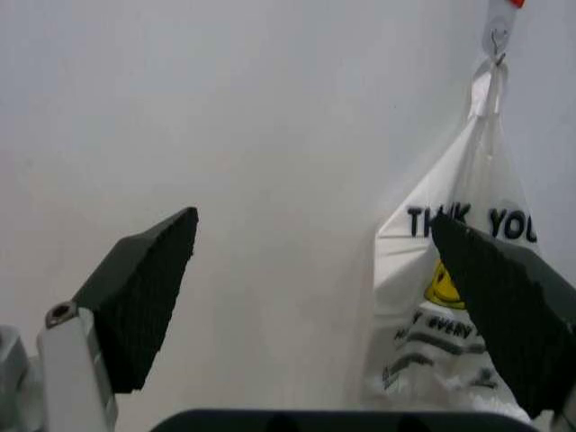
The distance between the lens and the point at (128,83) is 0.378 metres.
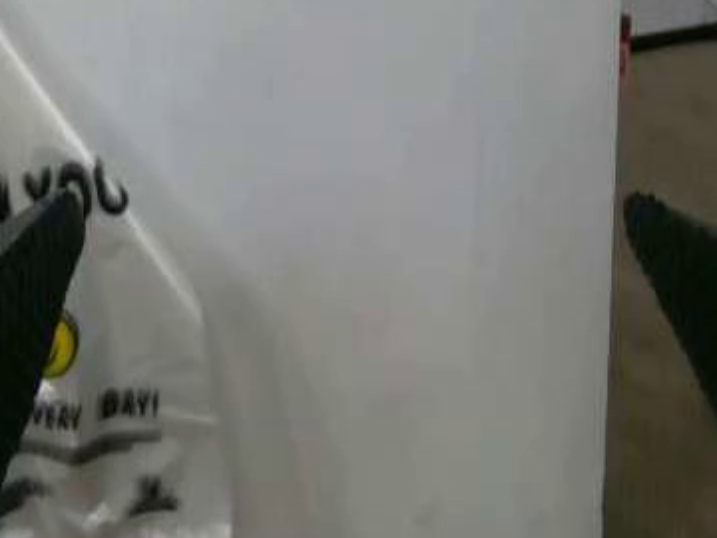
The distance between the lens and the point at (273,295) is 0.545 metres.
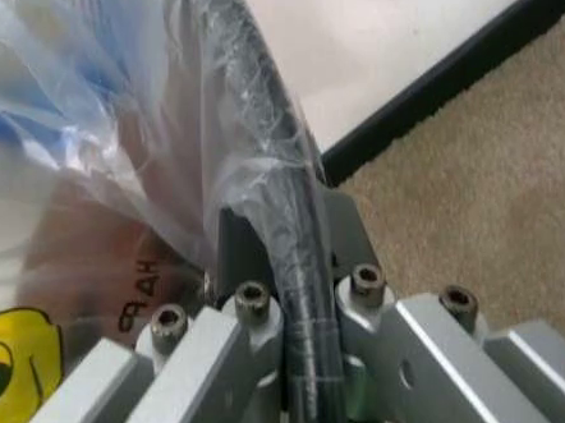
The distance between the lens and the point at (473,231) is 0.474 metres.
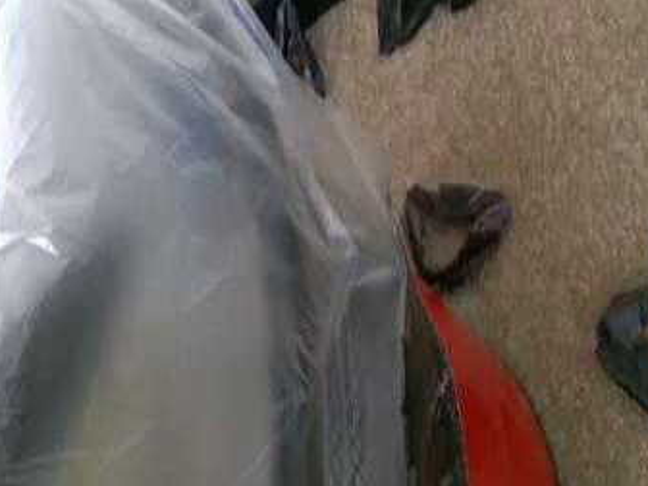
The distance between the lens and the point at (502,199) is 0.379 metres.
